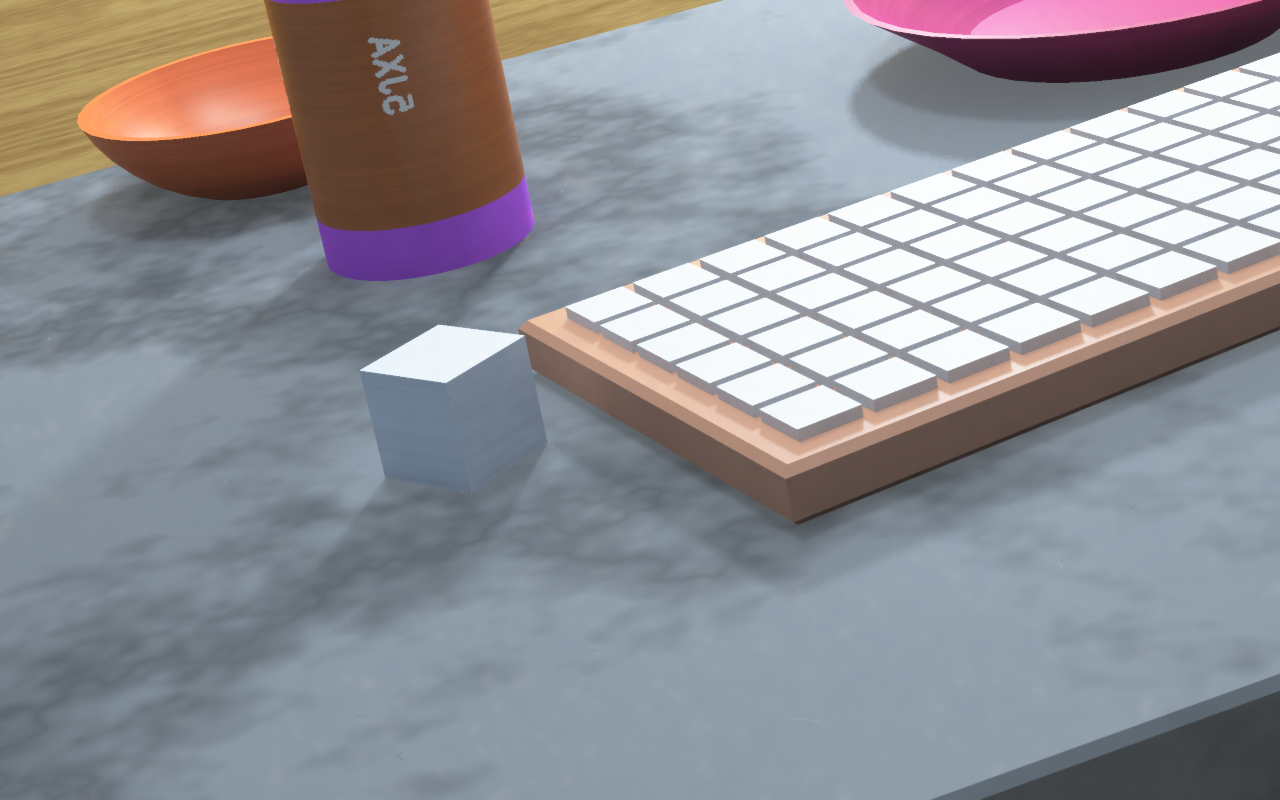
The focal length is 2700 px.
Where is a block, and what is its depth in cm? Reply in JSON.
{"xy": [454, 407], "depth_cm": 59.9}
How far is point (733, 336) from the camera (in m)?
0.62
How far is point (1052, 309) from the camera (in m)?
0.60
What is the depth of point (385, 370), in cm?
61.0
